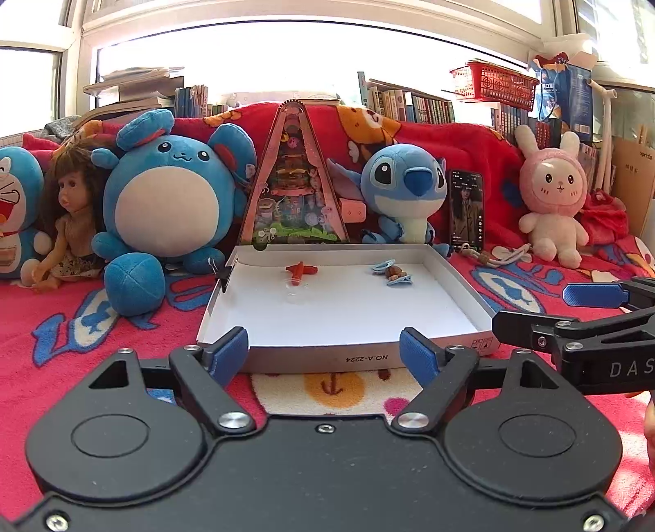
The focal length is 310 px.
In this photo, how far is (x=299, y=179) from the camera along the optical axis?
17.18 inches

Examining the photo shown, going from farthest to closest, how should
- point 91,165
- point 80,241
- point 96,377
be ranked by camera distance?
point 80,241 > point 91,165 > point 96,377

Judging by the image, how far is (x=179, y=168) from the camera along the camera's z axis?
36.0 cm

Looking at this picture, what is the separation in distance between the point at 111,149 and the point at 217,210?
19.7cm

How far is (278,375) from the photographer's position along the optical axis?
25.7cm

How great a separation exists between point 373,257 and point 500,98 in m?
0.493

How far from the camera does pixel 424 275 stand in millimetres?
440

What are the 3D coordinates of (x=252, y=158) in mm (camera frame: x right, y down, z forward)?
(-106, -144, 424)

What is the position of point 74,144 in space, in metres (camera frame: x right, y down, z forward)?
(-0.383, -0.172, 0.323)

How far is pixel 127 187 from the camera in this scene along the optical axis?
327 mm

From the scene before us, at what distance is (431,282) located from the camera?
421mm

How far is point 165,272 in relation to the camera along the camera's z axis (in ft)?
1.355

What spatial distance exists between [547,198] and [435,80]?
39.3cm

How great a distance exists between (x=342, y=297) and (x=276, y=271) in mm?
112

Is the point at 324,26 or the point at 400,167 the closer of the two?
the point at 400,167

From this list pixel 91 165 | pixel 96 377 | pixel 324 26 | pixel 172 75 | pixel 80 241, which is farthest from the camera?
pixel 324 26

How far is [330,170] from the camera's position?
506 millimetres

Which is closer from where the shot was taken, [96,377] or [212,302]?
[96,377]

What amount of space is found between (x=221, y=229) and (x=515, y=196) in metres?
0.606

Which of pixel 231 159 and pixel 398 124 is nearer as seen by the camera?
pixel 231 159

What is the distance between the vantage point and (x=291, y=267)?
1.417 ft

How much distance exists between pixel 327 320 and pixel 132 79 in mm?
535

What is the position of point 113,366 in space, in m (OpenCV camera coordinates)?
(-0.068, 0.035, 0.076)
